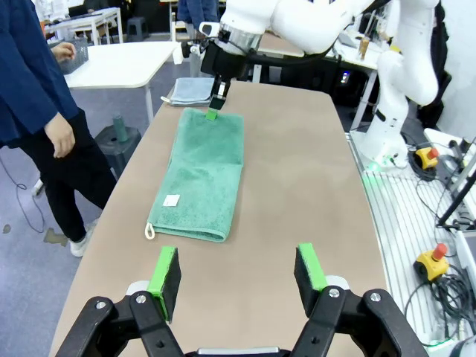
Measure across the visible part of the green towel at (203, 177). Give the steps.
Physical size ~ 16.9 cm
Endpoints: (168, 170), (238, 184)
Size in pixels = sqrt((238 - 168)**2 + (184 - 170)**2) = 71 px
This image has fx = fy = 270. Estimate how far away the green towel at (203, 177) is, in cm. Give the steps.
Depth = focal length * physical size / size in pixels = 270 * 16.9 / 71 = 64.3 cm
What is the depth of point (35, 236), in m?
1.41
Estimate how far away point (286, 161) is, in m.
0.69
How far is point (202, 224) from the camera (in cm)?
52.8
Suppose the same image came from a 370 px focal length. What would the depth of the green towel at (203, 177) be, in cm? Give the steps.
Depth = focal length * physical size / size in pixels = 370 * 16.9 / 71 = 88.1 cm
